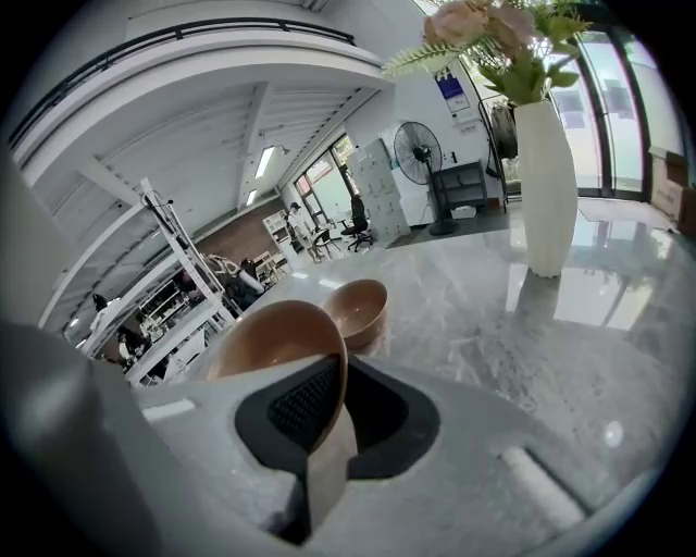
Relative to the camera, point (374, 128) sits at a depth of 2.433 m.
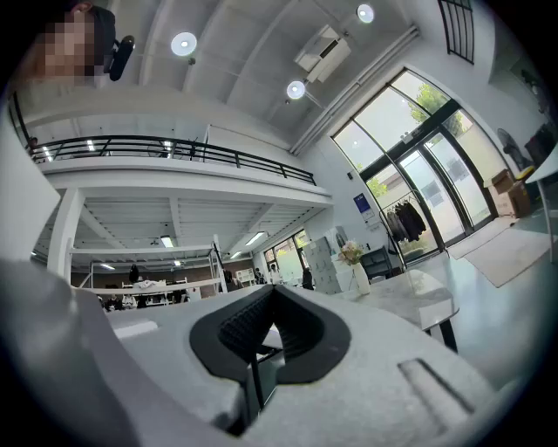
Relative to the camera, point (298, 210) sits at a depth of 4.253 m.
